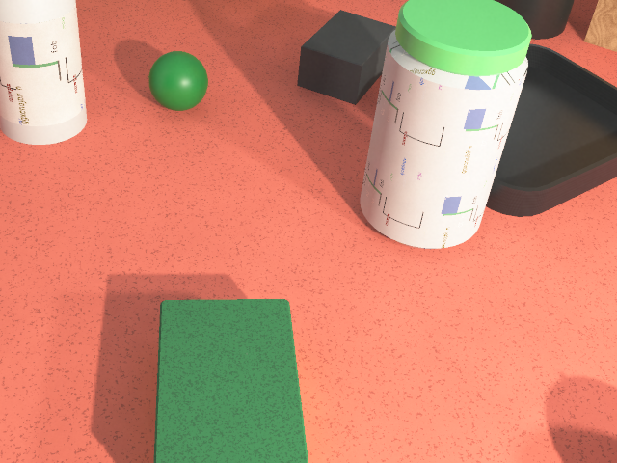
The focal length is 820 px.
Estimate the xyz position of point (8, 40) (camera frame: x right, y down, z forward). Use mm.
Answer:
(-186, -118, 504)

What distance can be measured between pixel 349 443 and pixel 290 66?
14.22 inches

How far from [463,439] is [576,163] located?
271mm

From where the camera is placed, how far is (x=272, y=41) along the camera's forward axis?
0.695 meters

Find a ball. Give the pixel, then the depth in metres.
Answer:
(177, 81), 0.573 metres

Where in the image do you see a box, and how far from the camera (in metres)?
[344, 57], 0.615 metres

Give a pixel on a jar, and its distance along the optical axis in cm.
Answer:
[442, 119], 44.3 cm

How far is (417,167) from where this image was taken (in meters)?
0.468

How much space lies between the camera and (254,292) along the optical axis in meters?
0.470

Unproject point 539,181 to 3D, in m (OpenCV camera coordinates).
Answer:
(0.163, -0.035, 0.574)

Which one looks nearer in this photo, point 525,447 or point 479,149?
point 525,447

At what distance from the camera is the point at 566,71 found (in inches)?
26.72

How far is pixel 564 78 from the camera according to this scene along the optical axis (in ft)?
2.240

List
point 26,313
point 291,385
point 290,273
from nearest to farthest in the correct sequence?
point 291,385
point 26,313
point 290,273

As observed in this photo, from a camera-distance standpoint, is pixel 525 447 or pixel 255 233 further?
pixel 255 233

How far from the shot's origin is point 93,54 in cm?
65.1

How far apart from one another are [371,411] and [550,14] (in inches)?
18.36

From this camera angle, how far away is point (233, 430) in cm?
35.9

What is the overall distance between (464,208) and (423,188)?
31mm

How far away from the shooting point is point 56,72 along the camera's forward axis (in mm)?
527
